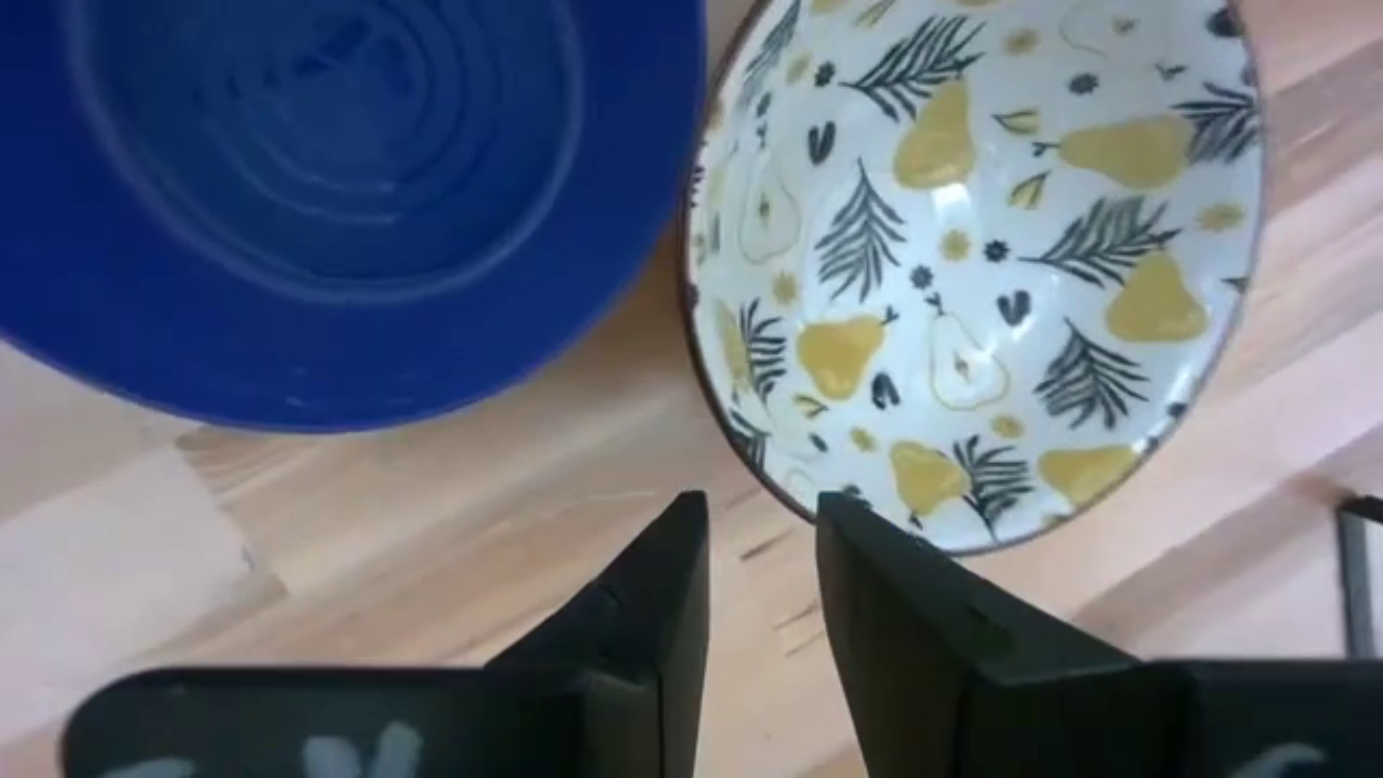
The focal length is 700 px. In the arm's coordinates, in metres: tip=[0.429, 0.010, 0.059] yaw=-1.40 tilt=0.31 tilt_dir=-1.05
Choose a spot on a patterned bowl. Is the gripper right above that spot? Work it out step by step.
Patterned bowl: pixel (984, 260)
Where the gripper would land: (661, 406)
Gap right in the image ≈ 0.077 m
Gap up in the image ≈ 0.034 m
Image right, in the arm's axes = (cos(yaw), sin(yaw)) = (cos(-1.40), sin(-1.40)) = (0.170, -0.985)
Image up, in the arm's axes = (-sin(yaw), cos(yaw)) = (0.985, 0.170)
Move = gap right × image right + gap up × image up = 0.077 × (0.170, -0.985) + 0.034 × (0.985, 0.170) = (0.047, -0.070) m
Goal = tip + move = (0.429, 0.010) + (0.047, -0.070) = (0.476, -0.060) m
Distance to move = √(0.047² + (-0.070)²) = 0.084 m
Lined up (within 0.02 m)? 0.084 ≥ 0.02, so no
